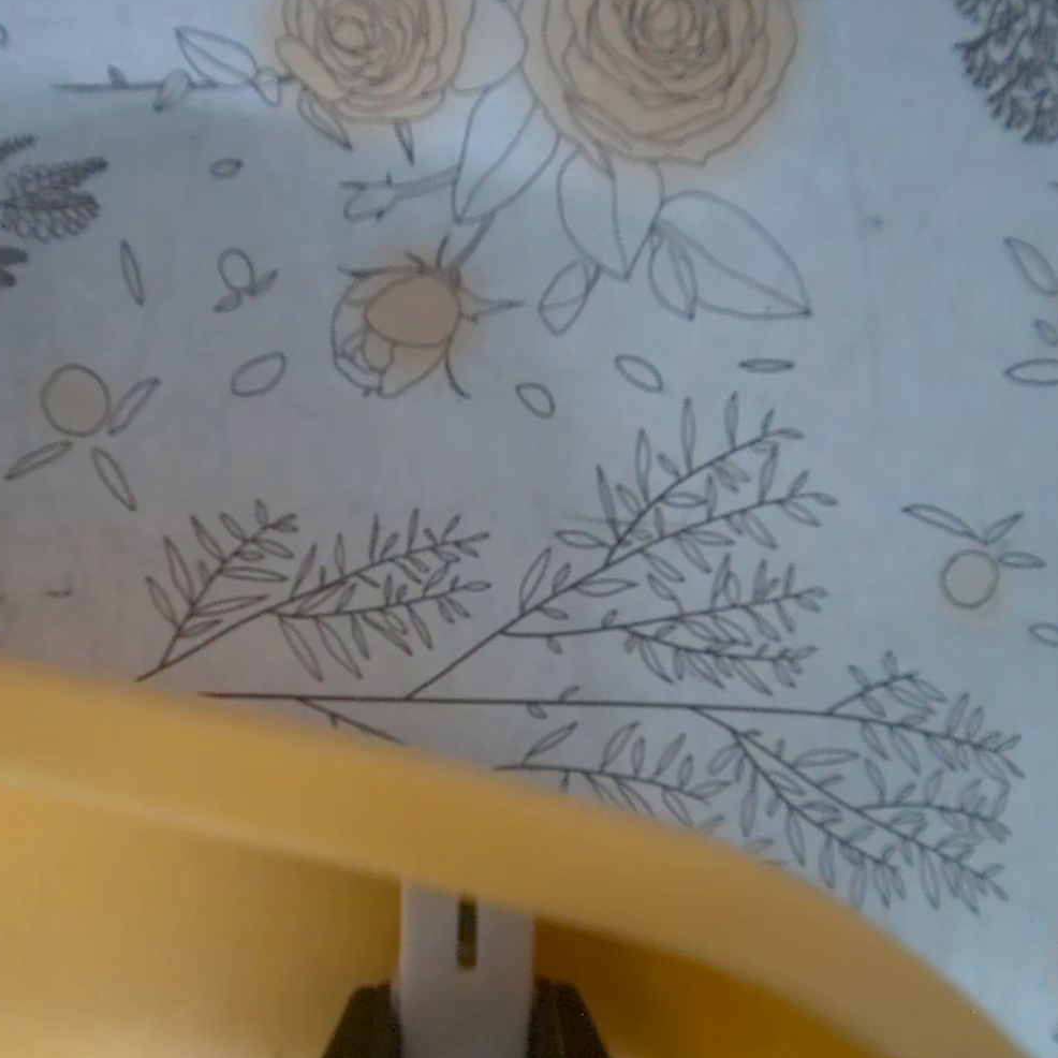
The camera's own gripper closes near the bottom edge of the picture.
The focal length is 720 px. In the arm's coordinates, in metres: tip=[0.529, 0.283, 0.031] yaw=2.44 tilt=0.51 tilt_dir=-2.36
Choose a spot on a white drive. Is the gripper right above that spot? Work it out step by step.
White drive: at (463, 941)
Going straight down, the gripper lands at: (466, 1025)
Offset right in the image ≈ -0.001 m
Offset up in the image ≈ 0.014 m
Image right, in the arm's axes = (cos(yaw), sin(yaw)) = (cos(2.44), sin(2.44)) = (-0.764, 0.645)
Image up, in the arm's axes = (-sin(yaw), cos(yaw)) = (-0.645, -0.764)
Move = offset right · image right + offset up · image up = -0.001 · (-0.764, 0.645) + 0.014 · (-0.645, -0.764) = (-0.008, -0.011) m
New position = tip + move = (0.529, 0.283) + (-0.008, -0.011) = (0.521, 0.272) m
Distance to move = √((-0.008)² + (-0.011)²) = 0.014 m
Lined up (within 0.02 m)? 0.014 < 0.02, so yes
